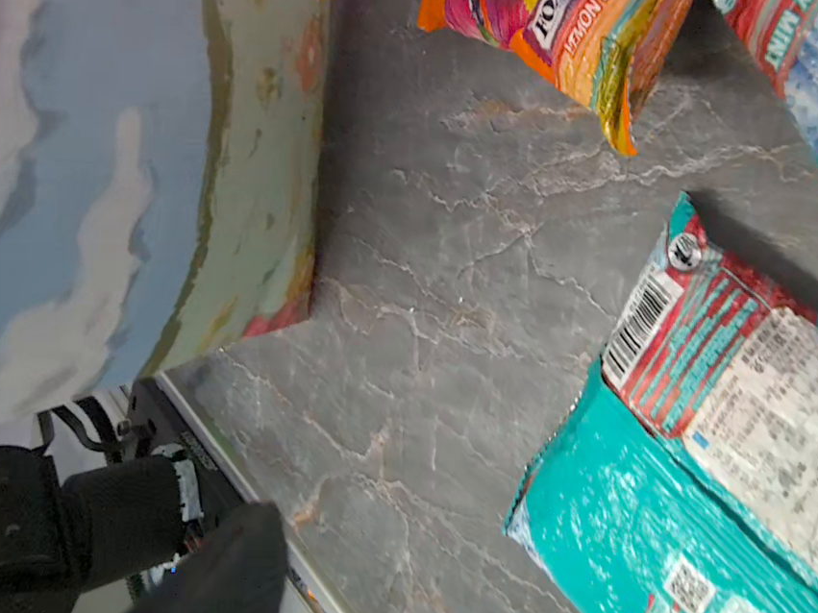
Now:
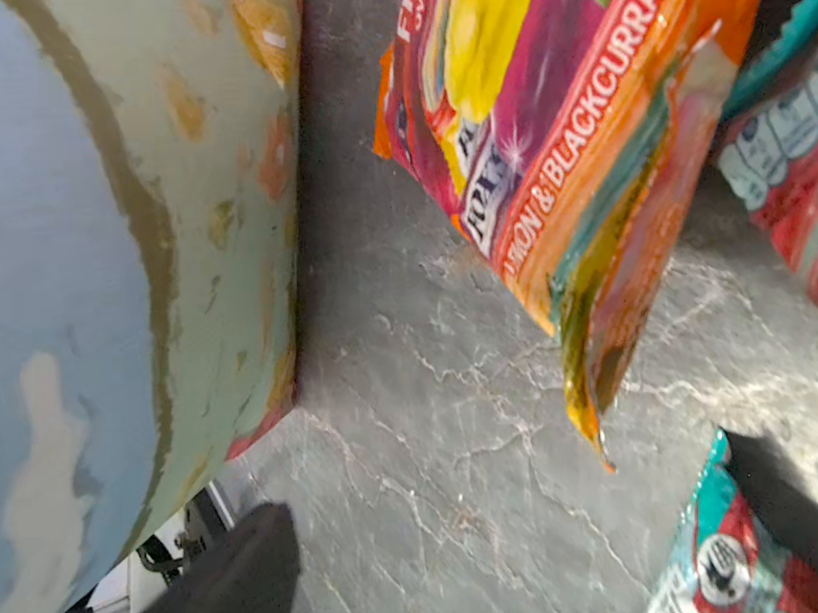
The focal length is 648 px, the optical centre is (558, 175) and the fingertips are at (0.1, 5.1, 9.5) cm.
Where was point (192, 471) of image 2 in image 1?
[219, 312]
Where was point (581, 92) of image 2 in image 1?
out of view
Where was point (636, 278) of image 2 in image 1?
[657, 42]
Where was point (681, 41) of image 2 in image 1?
out of view
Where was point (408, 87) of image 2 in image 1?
out of view
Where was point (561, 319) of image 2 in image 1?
[610, 62]
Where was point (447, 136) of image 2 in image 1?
out of view
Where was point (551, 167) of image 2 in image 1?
out of view
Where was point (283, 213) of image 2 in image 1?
[311, 109]
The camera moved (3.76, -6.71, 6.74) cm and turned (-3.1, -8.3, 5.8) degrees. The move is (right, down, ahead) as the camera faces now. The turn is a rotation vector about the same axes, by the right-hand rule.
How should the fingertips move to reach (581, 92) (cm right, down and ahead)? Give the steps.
Match in image 1: out of view, so can't triangulate
Depth ≈ 10.9 cm
Right of the camera = (x - centre x) * depth / focal length = (581 - 558) * 10.9 / 648 = 0.4 cm
Down from the camera = (y - centre y) * depth / focal length = (92 - 175) * 10.9 / 648 = -1.4 cm
From the fingertips = (right, down, depth) - fingertips = (0.4, -1.4, 10.9) - (0.1, 5.1, 9.5) = (0.3, -6.5, 1.4) cm
Between the fingers? no
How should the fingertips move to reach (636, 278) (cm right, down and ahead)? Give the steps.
Match in image 1: (657, 42)
Lens distortion: small
With the camera's turn undone = (657, 42) rotated by (3.1, 8.3, -5.8) degrees = (741, -15)
Shift in y = -15 - 278 = -293 px
Pixels from centre = -15 - 175 = -190 px
Depth = (focal length * move down - pixels from centre * move ahead) / shift = (648 * (-6.71) - (-190) * 6.74) / (-293) = (-4348.08 - (-1280.6)) / (-293) = -3067.48 / (-293) = 10.5 cm
Right of the camera = (x - centre x) * depth / focal length = (636 - 558) * 10.5 / 648 = 1.3 cm
Down from the camera = (y - centre y) * depth / focal length = (278 - 175) * 10.5 / 648 = 1.7 cm
From the fingertips = (right, down, depth) - fingertips = (1.3, 1.7, 10.5) - (0.1, 5.1, 9.5) = (1.2, -3.4, 1.0) cm
Between the fingers? no
